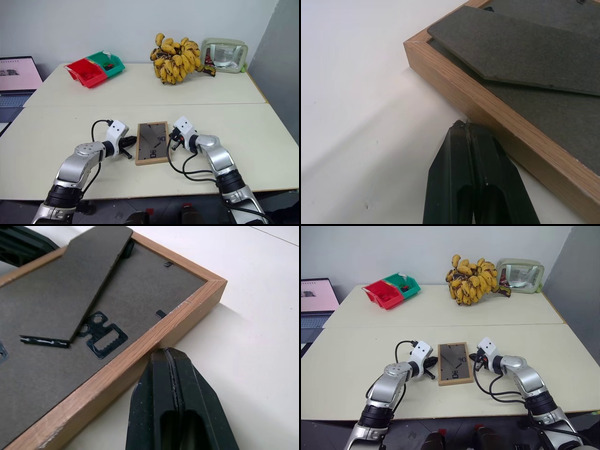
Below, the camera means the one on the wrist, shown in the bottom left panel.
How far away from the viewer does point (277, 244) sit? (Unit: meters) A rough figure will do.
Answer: The estimated depth of point (277, 244) from the camera is 0.20 m.
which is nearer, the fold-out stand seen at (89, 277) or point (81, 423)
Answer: Between the fold-out stand seen at (89, 277) and point (81, 423), the one that comes first in depth is point (81, 423).
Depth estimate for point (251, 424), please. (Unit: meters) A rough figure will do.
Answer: Point (251, 424) sits 0.10 m from the camera.
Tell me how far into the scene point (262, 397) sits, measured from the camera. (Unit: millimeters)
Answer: The distance between the lens and point (262, 397) is 107 mm.
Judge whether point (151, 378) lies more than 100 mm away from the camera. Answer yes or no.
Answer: No
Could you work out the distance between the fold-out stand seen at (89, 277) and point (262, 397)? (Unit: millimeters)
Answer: The fold-out stand seen at (89, 277) and point (262, 397) are 136 mm apart.
